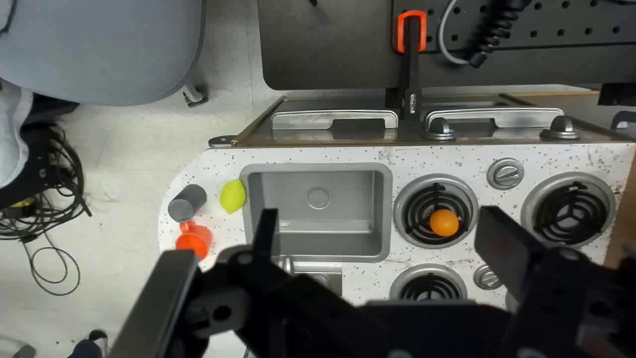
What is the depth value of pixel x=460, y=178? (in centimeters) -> 57.6 cm
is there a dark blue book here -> No
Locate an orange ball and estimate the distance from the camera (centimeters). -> x=444, y=223, 58.5 cm
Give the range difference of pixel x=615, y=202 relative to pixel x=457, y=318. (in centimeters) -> 47.5 cm
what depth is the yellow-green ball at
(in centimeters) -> 58.1 cm
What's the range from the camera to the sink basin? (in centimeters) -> 60.9 cm
